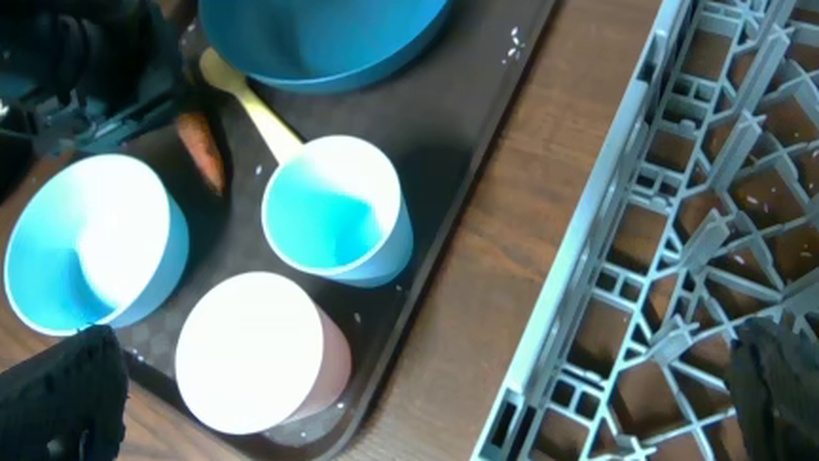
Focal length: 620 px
the bowl near (99, 241) vs the pink cup gripper proximity - The pink cup
the grey rack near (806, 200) offset left or right of the fingertips - 21.8 centimetres to the right
the grey rack depth along approach from the gripper tips - 23.0 centimetres
the black tray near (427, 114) forward distance from tips along the tool axis - 33.4 centimetres
